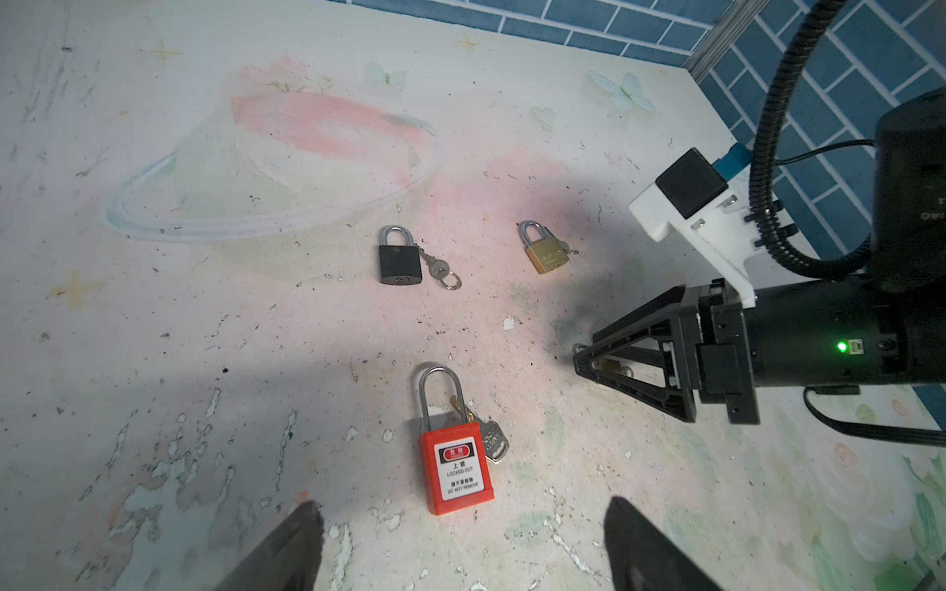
Suppose someone at the camera is told the black padlock @ (399, 257) is rightward of the brass padlock @ (547, 251). Were they told the truth? no
Imagine walking toward the camera from a point far beyond both objects along its line of sight. Which would you reach second, the red padlock @ (458, 483) or the brass padlock @ (547, 251)? the red padlock
In image coordinates where y increases downward, which object has the smaller y value: the red padlock @ (458, 483) or the black padlock @ (399, 257)? the black padlock
Would pulling the black padlock @ (399, 257) toward the brass padlock @ (547, 251) mean dragging it to the right in the image? yes
